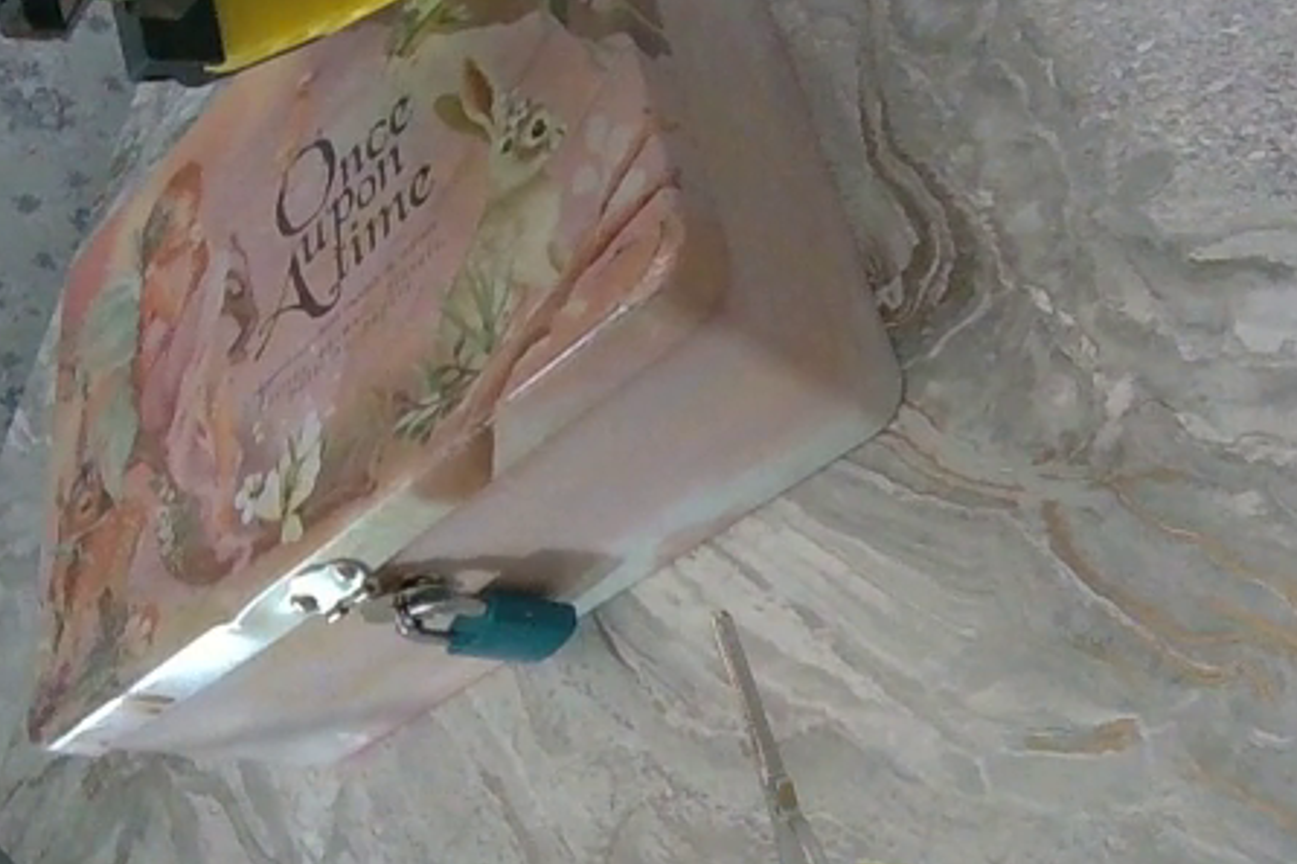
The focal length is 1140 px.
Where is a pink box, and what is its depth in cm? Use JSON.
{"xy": [408, 306], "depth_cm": 24.9}
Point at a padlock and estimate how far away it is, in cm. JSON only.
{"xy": [513, 629], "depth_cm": 28.7}
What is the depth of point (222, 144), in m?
0.332
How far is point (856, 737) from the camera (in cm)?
25.6
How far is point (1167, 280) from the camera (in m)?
0.240
